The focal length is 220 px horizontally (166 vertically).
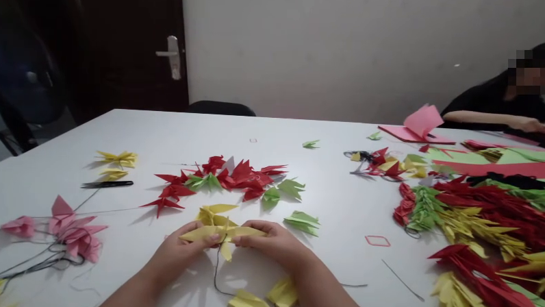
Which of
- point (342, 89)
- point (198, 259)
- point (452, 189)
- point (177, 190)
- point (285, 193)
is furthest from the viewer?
point (342, 89)

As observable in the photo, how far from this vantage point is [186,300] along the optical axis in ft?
0.761

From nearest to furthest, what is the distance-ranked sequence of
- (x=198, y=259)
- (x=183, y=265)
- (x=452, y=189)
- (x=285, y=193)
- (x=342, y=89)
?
(x=183, y=265) → (x=198, y=259) → (x=285, y=193) → (x=452, y=189) → (x=342, y=89)

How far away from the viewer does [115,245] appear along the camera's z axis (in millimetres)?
287

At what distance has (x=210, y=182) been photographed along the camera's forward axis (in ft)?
1.549

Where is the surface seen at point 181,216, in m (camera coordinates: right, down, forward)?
(-0.172, 0.158, 0.373)

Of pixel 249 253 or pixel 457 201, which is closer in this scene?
pixel 249 253

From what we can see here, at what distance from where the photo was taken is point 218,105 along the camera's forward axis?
144.9 cm

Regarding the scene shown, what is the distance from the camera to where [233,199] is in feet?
1.461

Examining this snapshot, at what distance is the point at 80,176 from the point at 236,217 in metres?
0.395

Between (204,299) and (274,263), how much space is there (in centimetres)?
11.6

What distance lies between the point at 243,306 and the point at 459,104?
6.126ft

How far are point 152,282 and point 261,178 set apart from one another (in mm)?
348

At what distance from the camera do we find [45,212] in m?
0.323

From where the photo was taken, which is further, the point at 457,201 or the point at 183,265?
the point at 457,201

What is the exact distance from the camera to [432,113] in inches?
41.33

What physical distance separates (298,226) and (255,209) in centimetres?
9.4

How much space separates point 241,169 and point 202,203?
0.500 feet

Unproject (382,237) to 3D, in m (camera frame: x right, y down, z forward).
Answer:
(0.199, 0.204, 0.409)

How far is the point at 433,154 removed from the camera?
2.975 ft

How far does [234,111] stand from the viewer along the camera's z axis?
1.379 m

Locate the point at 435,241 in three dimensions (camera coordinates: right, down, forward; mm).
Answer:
(298, 218, 428)
